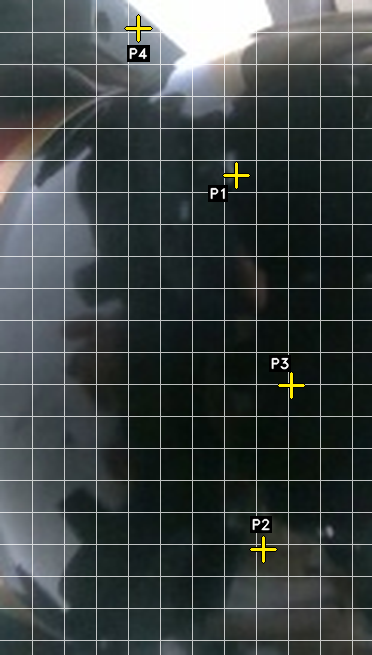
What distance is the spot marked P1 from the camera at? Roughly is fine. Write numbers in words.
fifty millimetres

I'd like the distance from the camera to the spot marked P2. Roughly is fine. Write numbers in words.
forty-eight millimetres

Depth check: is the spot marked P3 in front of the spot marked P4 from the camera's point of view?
yes

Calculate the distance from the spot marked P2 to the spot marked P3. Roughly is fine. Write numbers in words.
twelve millimetres

